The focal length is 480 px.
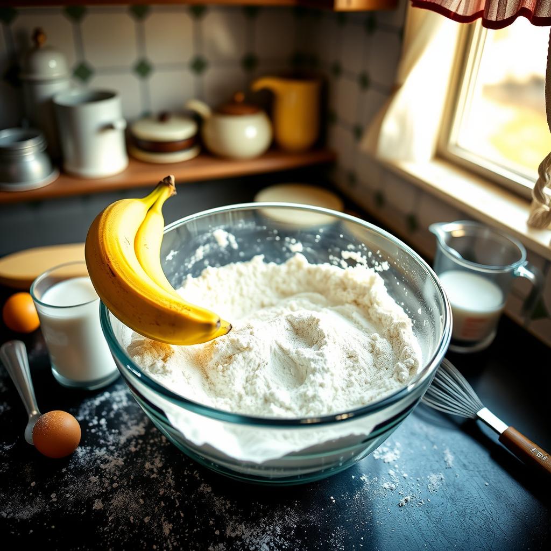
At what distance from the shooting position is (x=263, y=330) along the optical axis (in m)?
0.67

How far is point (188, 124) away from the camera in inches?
54.9

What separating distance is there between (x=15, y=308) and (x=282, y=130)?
93 cm

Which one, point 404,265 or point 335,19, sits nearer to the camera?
point 404,265

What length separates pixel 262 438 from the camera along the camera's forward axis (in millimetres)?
507

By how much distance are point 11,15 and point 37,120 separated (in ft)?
0.84

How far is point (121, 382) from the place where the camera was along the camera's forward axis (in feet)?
2.58

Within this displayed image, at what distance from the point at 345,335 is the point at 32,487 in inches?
17.9

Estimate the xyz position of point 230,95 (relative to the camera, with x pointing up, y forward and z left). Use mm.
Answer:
(579, 1547, 146)

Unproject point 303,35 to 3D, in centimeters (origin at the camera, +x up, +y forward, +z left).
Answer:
(76, 152, -9)

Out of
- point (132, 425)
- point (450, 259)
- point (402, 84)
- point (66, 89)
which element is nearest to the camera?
point (132, 425)

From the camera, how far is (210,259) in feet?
2.89

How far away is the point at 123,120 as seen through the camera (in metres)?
1.27

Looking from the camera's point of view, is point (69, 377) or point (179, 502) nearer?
point (179, 502)

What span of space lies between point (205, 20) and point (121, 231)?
1.01 metres

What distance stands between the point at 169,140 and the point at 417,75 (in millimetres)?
686

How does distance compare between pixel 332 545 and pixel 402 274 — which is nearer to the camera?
pixel 332 545

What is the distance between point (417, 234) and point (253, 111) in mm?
592

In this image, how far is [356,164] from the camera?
142 cm

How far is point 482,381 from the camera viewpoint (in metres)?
0.81

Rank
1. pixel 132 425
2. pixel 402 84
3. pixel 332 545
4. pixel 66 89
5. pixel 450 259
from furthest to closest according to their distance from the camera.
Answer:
1. pixel 66 89
2. pixel 402 84
3. pixel 450 259
4. pixel 132 425
5. pixel 332 545

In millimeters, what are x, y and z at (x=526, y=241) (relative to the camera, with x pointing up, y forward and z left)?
(61, 874, -456)

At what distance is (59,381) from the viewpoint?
0.77 m
